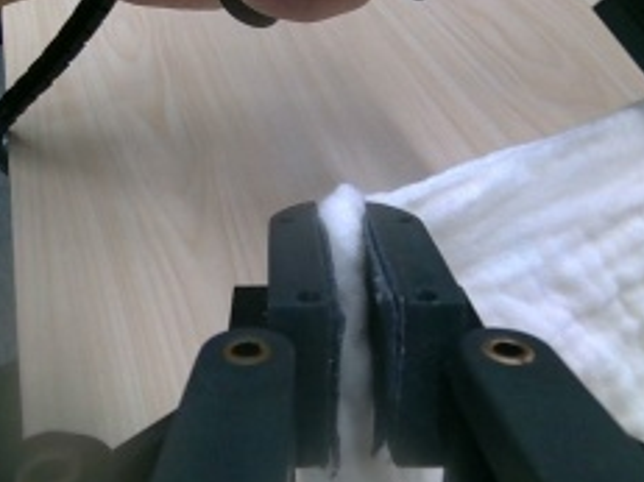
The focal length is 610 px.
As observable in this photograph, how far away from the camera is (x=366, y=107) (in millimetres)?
276

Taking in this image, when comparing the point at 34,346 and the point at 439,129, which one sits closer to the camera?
the point at 34,346

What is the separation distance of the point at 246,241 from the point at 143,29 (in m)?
0.17

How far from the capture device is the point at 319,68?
29.5 cm

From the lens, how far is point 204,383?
6.3 centimetres

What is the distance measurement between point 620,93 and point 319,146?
0.14 metres

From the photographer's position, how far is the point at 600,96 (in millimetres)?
271

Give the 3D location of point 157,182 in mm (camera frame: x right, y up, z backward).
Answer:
(-71, 25, -256)

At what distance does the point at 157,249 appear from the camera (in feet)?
0.77

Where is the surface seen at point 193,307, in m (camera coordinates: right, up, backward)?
(-0.047, -0.024, -0.218)

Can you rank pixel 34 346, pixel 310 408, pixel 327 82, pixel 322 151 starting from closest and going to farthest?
1. pixel 310 408
2. pixel 34 346
3. pixel 322 151
4. pixel 327 82

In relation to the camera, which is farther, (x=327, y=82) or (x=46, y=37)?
(x=46, y=37)

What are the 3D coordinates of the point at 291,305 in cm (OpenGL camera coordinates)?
(-0.4, -0.8, -7.7)

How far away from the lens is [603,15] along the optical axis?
13.6 cm

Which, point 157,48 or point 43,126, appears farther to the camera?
point 157,48

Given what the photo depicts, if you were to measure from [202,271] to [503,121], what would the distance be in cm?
14.4

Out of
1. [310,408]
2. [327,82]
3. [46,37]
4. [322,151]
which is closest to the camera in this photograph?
[310,408]

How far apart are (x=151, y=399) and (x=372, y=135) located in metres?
0.14

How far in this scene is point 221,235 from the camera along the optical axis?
23.7 centimetres

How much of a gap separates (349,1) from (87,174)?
0.14 meters

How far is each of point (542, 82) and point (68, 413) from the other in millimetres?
239

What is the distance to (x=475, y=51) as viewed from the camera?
0.29 m

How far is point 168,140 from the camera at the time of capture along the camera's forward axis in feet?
0.89
